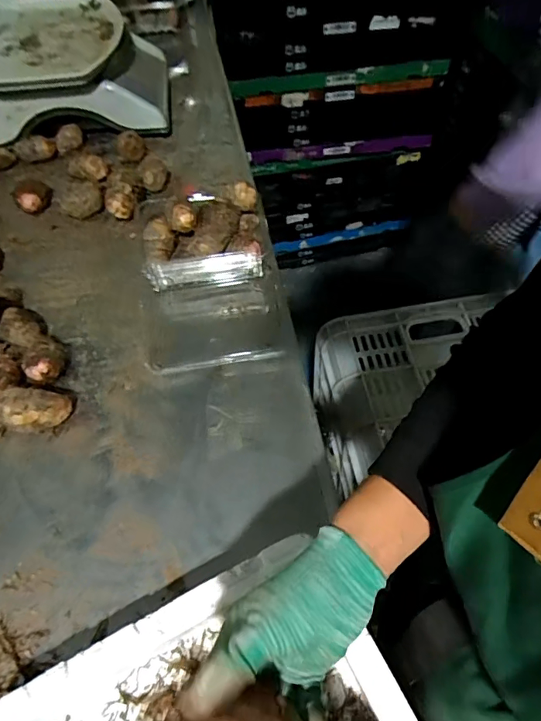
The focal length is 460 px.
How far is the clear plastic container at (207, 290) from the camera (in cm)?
56.9
